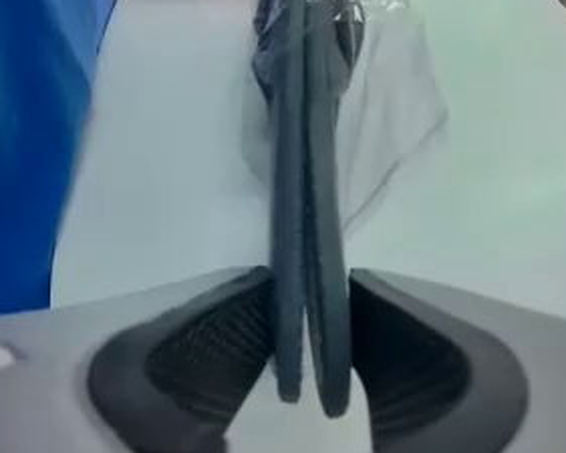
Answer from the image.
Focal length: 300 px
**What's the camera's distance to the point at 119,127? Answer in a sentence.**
The point at 119,127 sits about 199mm away.

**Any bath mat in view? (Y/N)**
N

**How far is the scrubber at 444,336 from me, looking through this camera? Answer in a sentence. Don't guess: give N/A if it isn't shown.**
N/A

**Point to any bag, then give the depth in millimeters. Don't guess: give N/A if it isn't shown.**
397,89, 216mm

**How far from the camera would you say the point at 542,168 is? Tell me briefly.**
Estimated at 209mm.

